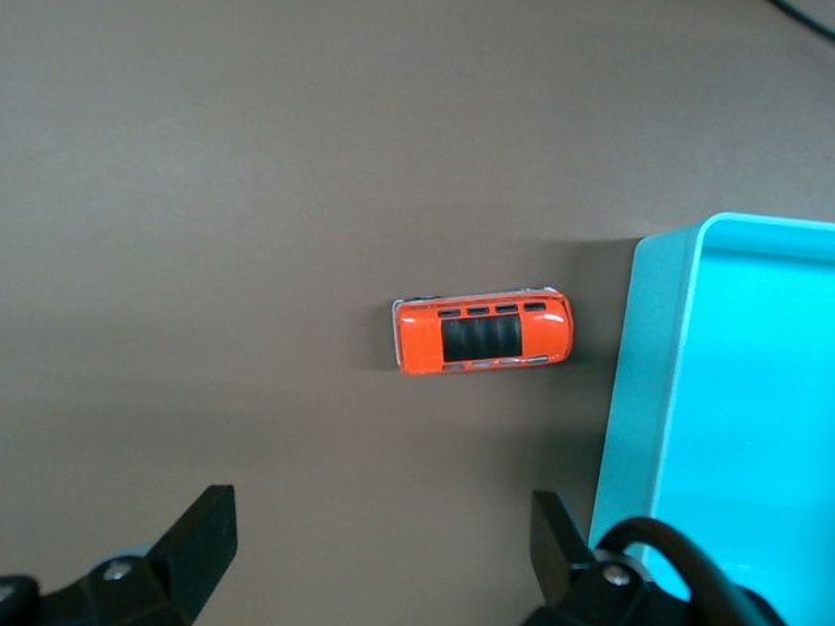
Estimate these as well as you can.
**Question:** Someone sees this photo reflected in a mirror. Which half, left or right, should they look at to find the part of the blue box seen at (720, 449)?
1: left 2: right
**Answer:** 1

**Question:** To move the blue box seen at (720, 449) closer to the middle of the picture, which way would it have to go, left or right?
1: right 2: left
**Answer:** 2

